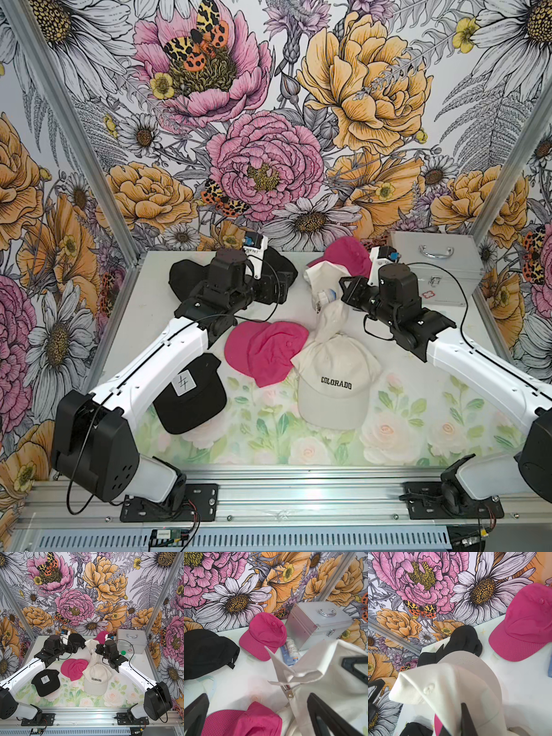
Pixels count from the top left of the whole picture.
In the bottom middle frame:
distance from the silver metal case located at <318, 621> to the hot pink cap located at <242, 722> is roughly 0.413m
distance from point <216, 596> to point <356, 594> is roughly 0.694m
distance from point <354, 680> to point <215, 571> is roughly 0.422m
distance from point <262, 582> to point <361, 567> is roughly 0.513m
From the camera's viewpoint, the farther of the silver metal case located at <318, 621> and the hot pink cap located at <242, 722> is the silver metal case.
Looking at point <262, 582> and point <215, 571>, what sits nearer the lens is point <215, 571>.
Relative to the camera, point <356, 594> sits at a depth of 0.614m.
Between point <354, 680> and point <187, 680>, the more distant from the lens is point <187, 680>.
